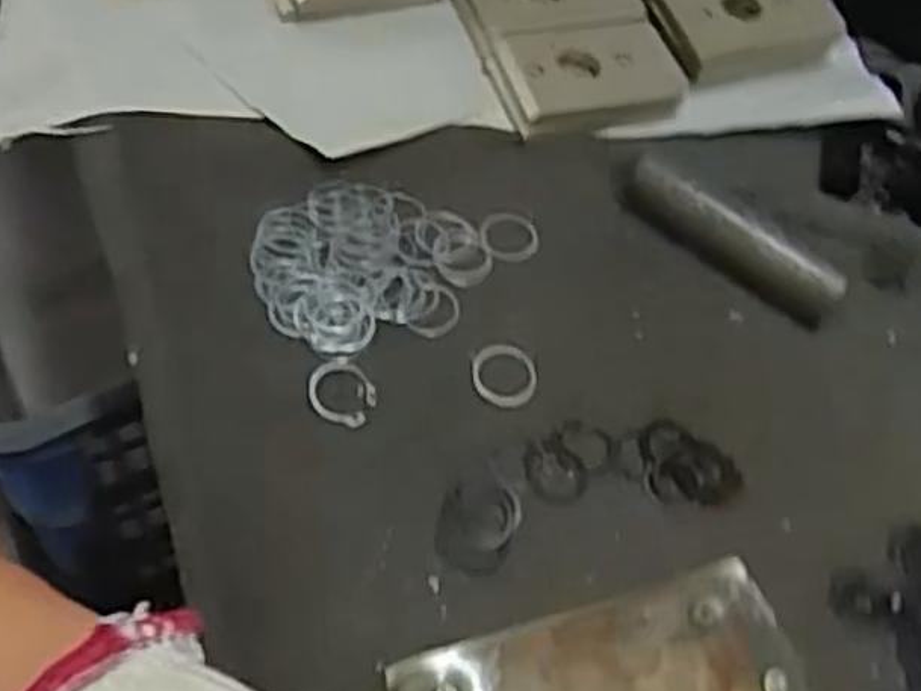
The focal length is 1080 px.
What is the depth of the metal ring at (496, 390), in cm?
38.7
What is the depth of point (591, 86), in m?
0.470
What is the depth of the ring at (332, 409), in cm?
37.7
